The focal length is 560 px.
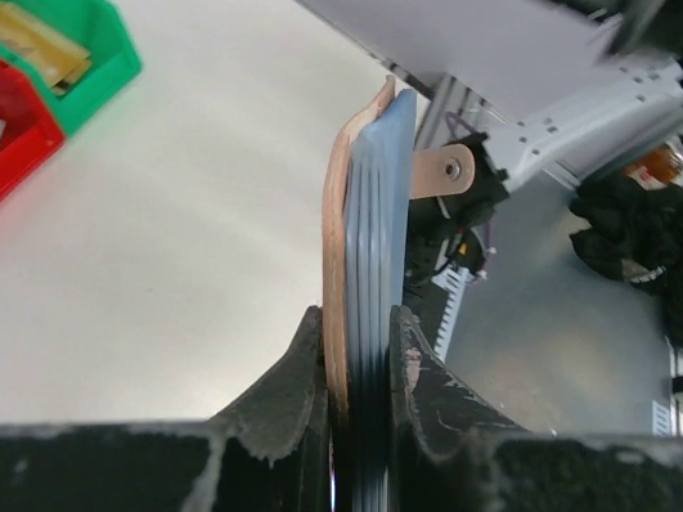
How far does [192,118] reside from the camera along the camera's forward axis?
606 mm

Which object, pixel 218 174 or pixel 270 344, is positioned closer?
pixel 270 344

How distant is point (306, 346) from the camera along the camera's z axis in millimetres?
111

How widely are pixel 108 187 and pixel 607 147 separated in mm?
721

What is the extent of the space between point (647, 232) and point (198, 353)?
0.682m

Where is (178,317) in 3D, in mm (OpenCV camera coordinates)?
(-145, 54, 507)

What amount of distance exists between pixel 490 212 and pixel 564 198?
0.336 metres

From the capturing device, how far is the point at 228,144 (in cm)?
61.3

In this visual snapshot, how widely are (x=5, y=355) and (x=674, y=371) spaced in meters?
0.853

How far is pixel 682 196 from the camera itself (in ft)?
2.846

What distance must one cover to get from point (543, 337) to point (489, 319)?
0.090 metres

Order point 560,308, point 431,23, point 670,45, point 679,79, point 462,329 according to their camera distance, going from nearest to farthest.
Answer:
point 670,45 < point 679,79 < point 462,329 < point 560,308 < point 431,23

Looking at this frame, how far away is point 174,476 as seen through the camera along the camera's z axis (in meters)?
0.033

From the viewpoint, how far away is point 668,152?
0.836 metres

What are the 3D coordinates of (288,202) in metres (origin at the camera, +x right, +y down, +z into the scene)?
(-0.057, -0.059, 0.619)

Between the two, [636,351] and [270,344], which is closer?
[270,344]

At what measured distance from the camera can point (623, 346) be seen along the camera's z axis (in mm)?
781

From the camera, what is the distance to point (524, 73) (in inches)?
32.34

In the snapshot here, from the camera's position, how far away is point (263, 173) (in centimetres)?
61.9

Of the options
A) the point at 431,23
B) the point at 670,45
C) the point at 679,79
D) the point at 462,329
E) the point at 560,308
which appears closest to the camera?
the point at 670,45

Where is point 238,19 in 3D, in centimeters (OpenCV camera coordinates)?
(-12.9, -29.9, 70.3)

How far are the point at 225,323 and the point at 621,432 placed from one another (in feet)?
1.744

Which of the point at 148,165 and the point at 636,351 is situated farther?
the point at 636,351
